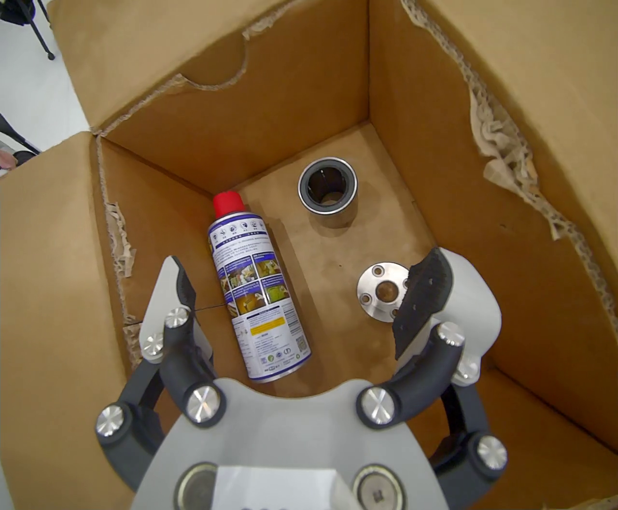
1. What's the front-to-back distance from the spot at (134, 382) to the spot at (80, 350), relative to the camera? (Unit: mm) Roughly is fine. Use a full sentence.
Depth-wise, the spot at (80, 350) exceeds the spot at (134, 382) by 57 millimetres.
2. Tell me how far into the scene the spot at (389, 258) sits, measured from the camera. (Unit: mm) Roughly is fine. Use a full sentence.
Looking through the camera, the spot at (389, 258) is about 242 millimetres away.
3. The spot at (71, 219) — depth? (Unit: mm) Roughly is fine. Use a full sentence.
From the viewpoint of this photo, the spot at (71, 219) is 152 millimetres away.
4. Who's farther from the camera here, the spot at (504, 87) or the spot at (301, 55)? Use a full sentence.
For the spot at (504, 87) versus the spot at (301, 55), the deeper object is the spot at (301, 55).
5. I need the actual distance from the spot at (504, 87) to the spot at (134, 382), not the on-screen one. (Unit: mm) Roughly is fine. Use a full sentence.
The distance separating the spot at (504, 87) and the spot at (134, 382) is roughly 187 millimetres.
